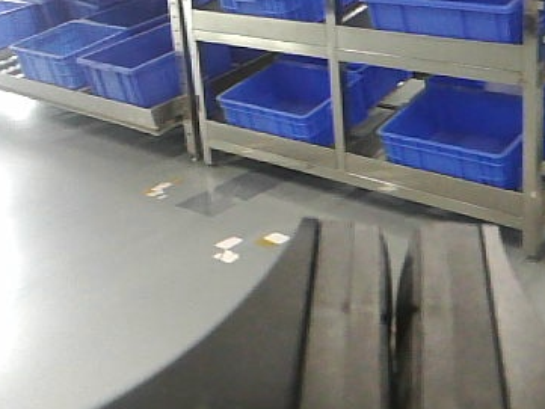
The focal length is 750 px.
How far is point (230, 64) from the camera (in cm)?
275.6
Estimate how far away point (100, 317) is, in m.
1.78
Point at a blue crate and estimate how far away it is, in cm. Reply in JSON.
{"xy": [49, 56], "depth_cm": 285.4}
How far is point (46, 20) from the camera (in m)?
3.61
